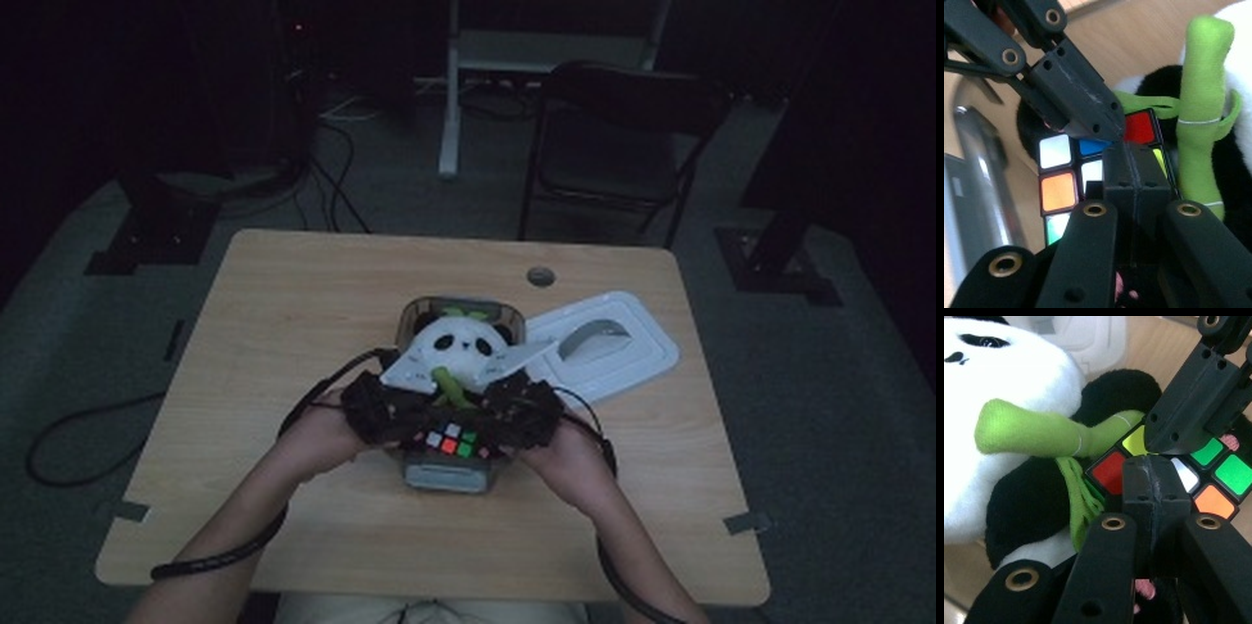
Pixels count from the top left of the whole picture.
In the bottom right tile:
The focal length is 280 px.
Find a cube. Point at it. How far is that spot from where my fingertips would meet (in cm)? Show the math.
Where the fingertips would meet: at (1142, 488), depth ~ 11.4 cm
Cube: at (1219, 473), depth ~ 10.2 cm
Forward = object depth - fingertip depth = 10.2 - 11.4 = -1.2 cm
Right of the fingertips ~ 2.7 cm
Down from the fingertips ~ -0.6 cm
Distance = sqrt(forward**2 + right**2 + down**2) = sqrt((-1.2)**2 + 2.7**2 + (-0.6)**2) = 3.0 cm
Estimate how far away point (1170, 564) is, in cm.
7.9
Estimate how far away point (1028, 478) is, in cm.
11.8
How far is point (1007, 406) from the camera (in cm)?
9.0
